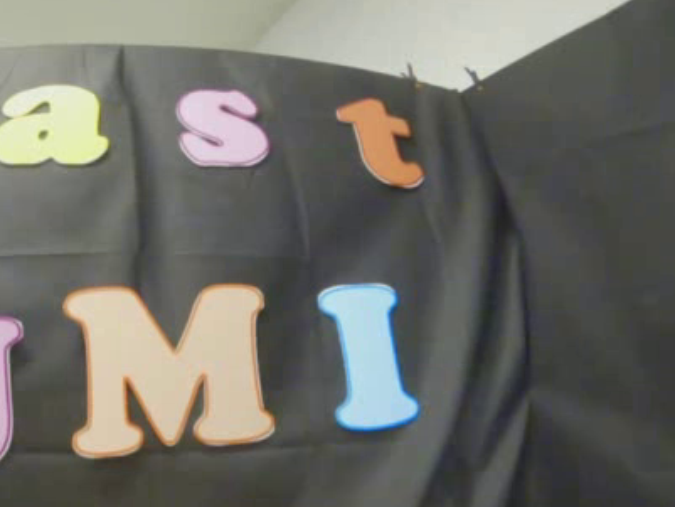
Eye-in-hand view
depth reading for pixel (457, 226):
1343 mm
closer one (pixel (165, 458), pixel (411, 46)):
pixel (165, 458)
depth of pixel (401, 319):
1144 mm
